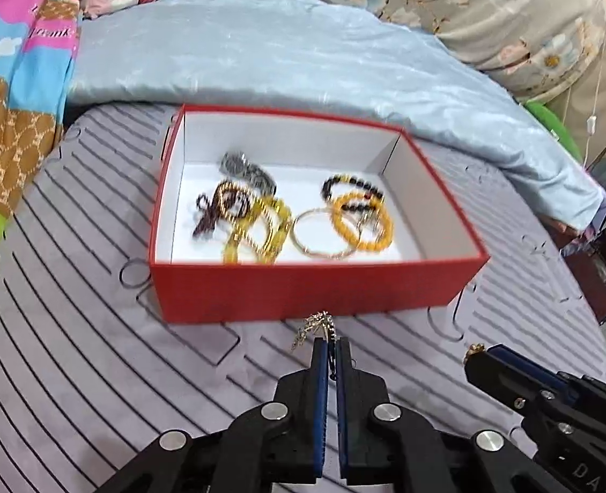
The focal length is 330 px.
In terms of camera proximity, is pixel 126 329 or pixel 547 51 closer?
pixel 126 329

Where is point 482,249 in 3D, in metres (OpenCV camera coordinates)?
(0.135, 0.001, 0.224)

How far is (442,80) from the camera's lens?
0.70 meters

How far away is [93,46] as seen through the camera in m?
0.42

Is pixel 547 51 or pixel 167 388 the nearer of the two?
pixel 167 388

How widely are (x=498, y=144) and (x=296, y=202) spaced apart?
1.420ft

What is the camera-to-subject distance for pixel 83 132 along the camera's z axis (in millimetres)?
316

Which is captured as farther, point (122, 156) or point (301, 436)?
point (122, 156)

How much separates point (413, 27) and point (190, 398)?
1.32 metres

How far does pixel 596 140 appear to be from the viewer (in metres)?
0.92

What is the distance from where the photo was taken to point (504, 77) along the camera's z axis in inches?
39.81

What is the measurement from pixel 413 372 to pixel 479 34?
127.9 cm

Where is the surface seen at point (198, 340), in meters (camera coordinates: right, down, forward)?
(-0.069, 0.060, 0.201)

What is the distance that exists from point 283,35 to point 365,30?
387 mm

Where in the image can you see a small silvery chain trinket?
[315, 324]

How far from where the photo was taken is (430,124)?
1.510 feet

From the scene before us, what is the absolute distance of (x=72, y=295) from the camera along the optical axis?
194mm

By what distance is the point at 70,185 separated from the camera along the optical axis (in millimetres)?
258
